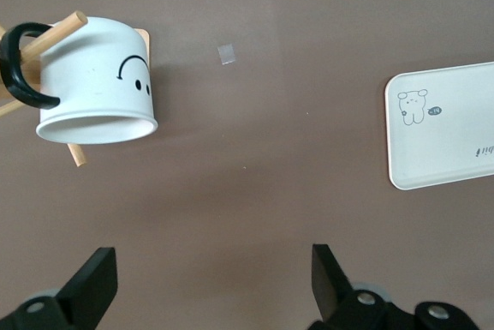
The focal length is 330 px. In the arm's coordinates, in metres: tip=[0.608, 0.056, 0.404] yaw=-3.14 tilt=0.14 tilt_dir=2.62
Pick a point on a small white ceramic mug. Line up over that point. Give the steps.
Small white ceramic mug: pixel (94, 73)
Where the gripper would land: (202, 128)
Error right in the picture ~ -0.083 m
Error up in the picture ~ 0.090 m
Picture right, in the arm's axes = (cos(yaw), sin(yaw)) = (cos(-3.14), sin(-3.14)) = (-1.000, -0.002)
Picture up, in the arm's axes = (-sin(yaw), cos(yaw)) = (0.002, -1.000)
Move = error right * picture right + error up * picture up = -0.083 * (-1.000, -0.002) + 0.090 * (0.002, -1.000) = (0.083, -0.090) m
Target = tip + move = (0.608, 0.056) + (0.083, -0.090) = (0.691, -0.034) m
Length of the move = sqrt(0.083**2 + (-0.090)**2) = 0.122 m
Already lined up (within 0.02 m)? 0.122 >= 0.02, so no
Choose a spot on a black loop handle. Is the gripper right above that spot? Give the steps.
Black loop handle: pixel (14, 81)
Where the gripper would land: (202, 128)
Error right in the picture ~ -0.124 m
Error up in the picture ~ 0.085 m
Picture right, in the arm's axes = (cos(yaw), sin(yaw)) = (cos(-3.14), sin(-3.14)) = (-1.000, -0.002)
Picture up, in the arm's axes = (-sin(yaw), cos(yaw)) = (0.002, -1.000)
Move = error right * picture right + error up * picture up = -0.124 * (-1.000, -0.002) + 0.085 * (0.002, -1.000) = (0.124, -0.085) m
Target = tip + move = (0.608, 0.056) + (0.124, -0.085) = (0.732, -0.029) m
Length of the move = sqrt(0.124**2 + (-0.085)**2) = 0.150 m
Lined up (within 0.02 m)? 0.150 >= 0.02, so no
